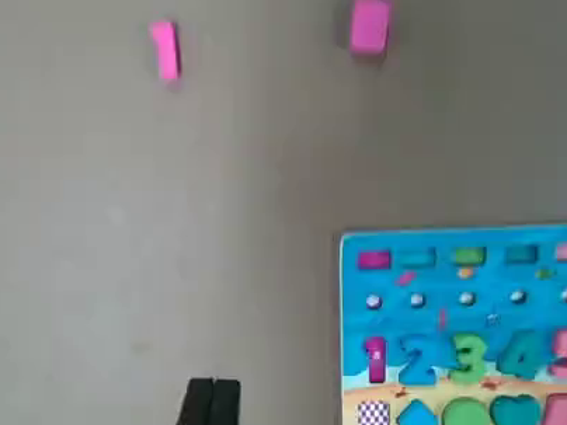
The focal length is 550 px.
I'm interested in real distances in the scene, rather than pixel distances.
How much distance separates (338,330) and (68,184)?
0.761ft

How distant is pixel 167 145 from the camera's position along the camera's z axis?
39.4 cm

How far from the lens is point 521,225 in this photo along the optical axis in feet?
1.37

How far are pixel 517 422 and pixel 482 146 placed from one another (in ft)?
0.71

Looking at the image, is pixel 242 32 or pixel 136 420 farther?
pixel 136 420

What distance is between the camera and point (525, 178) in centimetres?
41.1

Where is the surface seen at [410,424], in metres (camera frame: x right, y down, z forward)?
(0.099, 0.166, 0.427)

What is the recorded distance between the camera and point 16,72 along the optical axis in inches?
14.98

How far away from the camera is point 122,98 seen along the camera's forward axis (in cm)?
38.8

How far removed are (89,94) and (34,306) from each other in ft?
0.55

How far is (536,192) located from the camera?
41.3cm

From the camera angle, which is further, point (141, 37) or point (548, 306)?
point (548, 306)

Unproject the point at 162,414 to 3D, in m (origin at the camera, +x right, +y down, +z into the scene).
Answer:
(-0.097, 0.160, 0.420)

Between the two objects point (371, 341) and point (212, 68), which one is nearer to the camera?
point (212, 68)

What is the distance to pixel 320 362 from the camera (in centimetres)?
42.2

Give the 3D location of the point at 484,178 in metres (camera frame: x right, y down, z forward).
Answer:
(0.146, -0.024, 0.410)

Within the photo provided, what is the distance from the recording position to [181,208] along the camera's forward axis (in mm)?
401

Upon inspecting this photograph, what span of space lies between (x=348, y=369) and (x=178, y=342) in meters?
0.13

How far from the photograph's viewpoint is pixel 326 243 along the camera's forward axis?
1.346 ft

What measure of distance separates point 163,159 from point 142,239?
0.06m

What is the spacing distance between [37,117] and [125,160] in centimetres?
7.1
